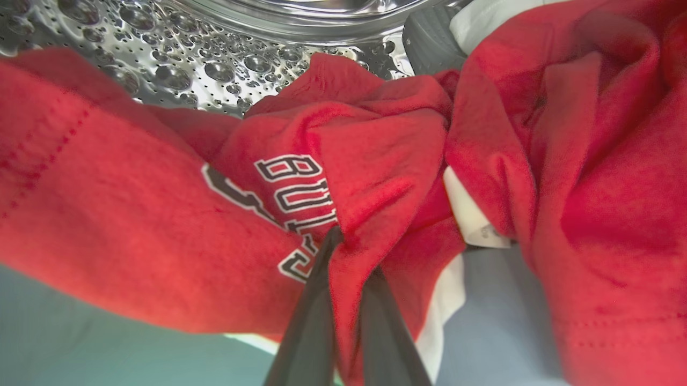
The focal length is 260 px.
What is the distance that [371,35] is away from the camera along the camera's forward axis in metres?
0.27

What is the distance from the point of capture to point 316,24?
0.27m

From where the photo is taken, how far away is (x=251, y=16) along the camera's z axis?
25.2cm

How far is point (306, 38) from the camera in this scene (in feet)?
0.87

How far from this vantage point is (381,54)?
260 mm

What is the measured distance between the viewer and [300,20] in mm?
263
